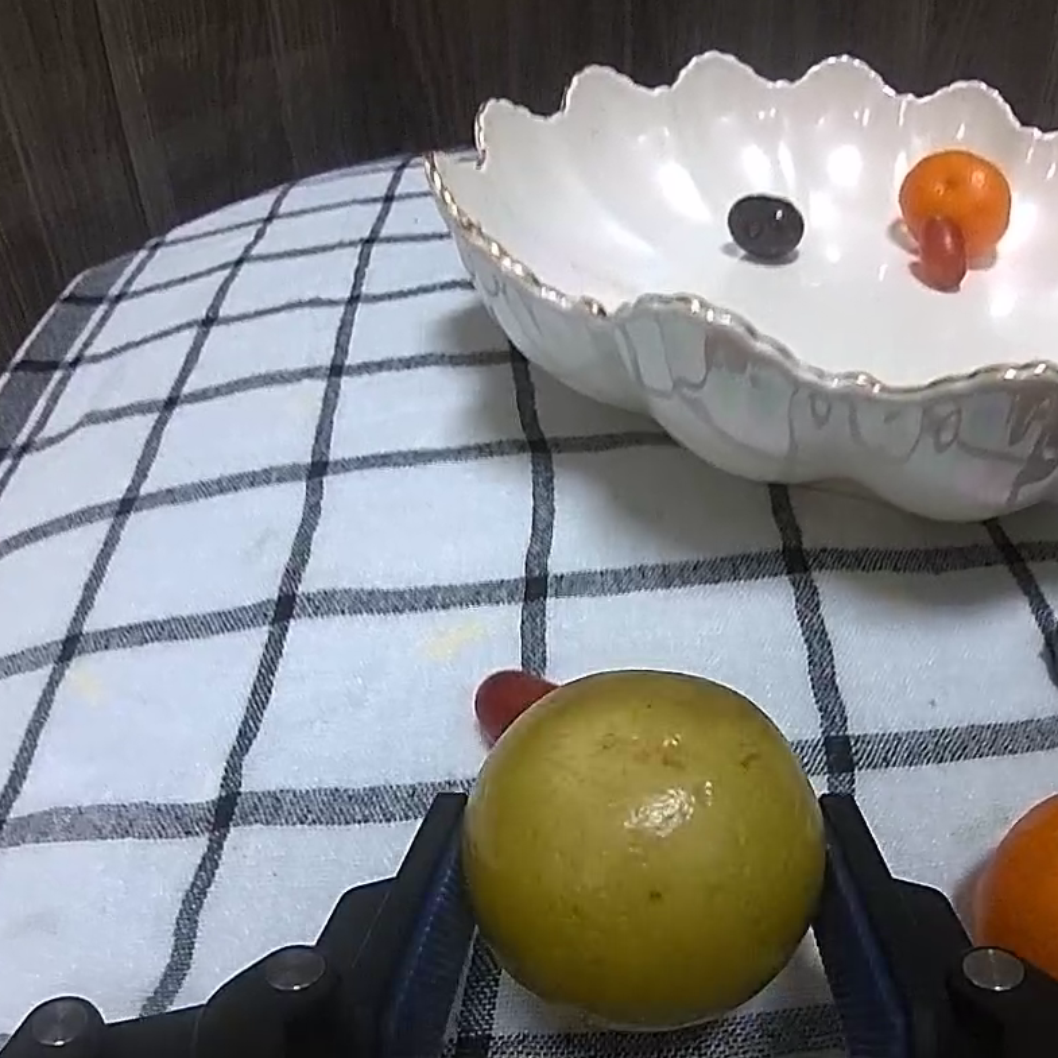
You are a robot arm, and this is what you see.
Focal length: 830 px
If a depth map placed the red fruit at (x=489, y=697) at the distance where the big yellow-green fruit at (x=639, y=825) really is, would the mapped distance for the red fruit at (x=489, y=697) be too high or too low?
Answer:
too low
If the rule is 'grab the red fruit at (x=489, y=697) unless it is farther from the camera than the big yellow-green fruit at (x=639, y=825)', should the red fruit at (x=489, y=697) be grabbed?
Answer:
no
